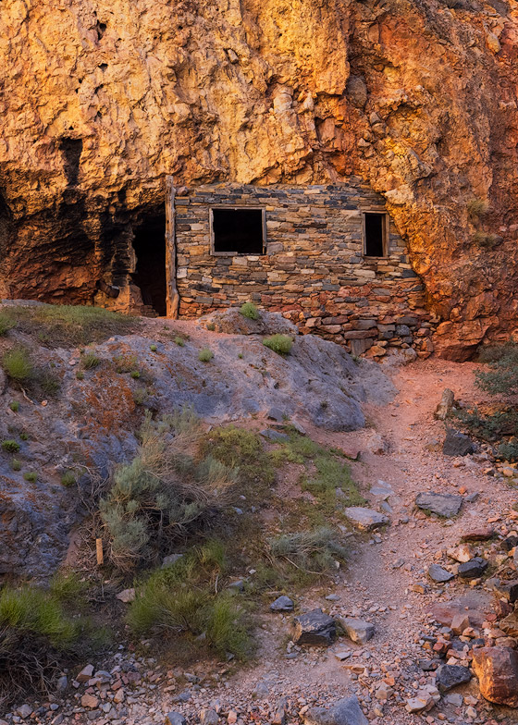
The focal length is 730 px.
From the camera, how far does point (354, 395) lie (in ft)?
36.6

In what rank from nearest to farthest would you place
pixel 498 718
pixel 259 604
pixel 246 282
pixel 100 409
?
pixel 498 718 → pixel 259 604 → pixel 100 409 → pixel 246 282

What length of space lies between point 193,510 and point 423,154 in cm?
935

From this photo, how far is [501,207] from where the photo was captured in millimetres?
13533

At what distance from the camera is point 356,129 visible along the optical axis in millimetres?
13546

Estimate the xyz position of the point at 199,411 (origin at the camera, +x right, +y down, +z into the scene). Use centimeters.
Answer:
(-73, 60, 876)

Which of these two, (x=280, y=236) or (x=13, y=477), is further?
(x=280, y=236)

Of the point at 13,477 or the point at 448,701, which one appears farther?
the point at 13,477

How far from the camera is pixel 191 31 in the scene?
13.1 metres

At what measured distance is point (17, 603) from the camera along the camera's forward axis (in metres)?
4.97

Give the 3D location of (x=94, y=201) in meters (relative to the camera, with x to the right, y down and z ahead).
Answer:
(-2.92, -2.85, 12.91)

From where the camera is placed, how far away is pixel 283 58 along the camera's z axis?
532 inches

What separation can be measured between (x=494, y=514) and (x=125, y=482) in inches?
142

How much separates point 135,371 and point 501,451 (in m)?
4.51

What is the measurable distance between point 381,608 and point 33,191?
9.94 m

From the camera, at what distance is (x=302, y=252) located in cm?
1301

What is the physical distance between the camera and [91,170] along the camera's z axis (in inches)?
500

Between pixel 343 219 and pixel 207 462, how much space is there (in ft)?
24.1

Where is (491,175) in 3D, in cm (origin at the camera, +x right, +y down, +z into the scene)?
(420, -338, 1355)

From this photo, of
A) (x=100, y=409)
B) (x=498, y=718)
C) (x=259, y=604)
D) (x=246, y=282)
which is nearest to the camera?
(x=498, y=718)

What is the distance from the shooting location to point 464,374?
1235 centimetres

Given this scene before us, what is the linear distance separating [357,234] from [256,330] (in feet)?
10.3
